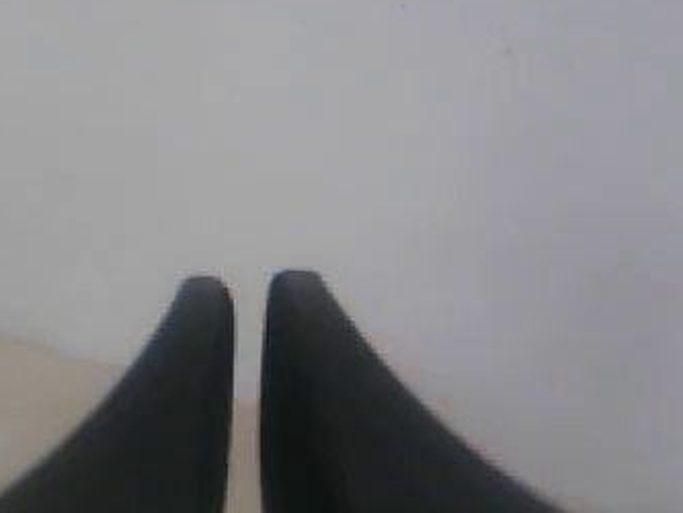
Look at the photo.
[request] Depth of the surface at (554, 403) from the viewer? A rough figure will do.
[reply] It's about 749 mm away.
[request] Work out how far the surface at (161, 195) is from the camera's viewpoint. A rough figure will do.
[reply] Around 682 mm.
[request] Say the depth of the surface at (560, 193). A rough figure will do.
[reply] I'd estimate 700 mm.
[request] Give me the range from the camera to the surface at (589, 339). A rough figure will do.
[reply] I'd say 735 mm.
